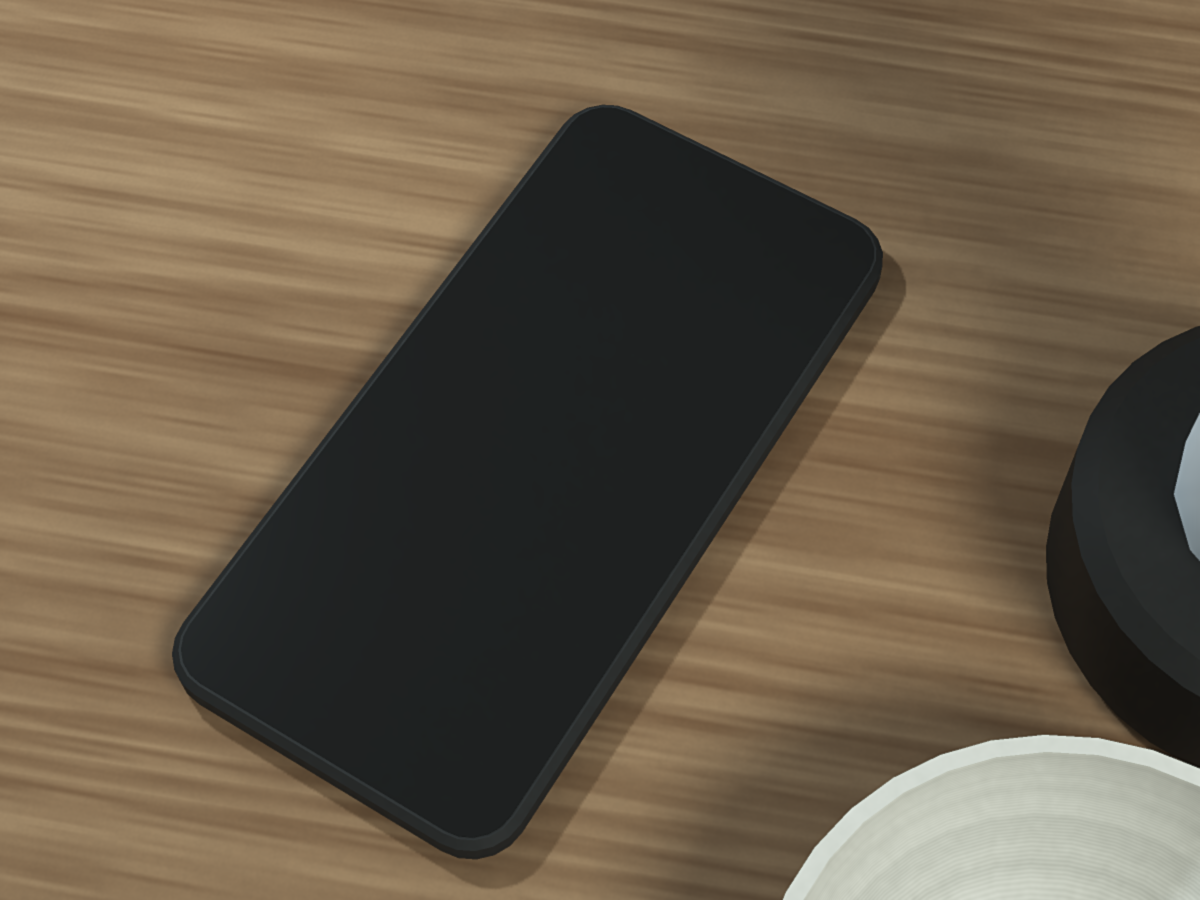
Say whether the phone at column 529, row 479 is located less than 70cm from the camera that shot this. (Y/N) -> Y
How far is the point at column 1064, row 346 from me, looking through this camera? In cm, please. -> 43.4
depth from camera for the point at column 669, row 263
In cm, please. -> 43.5
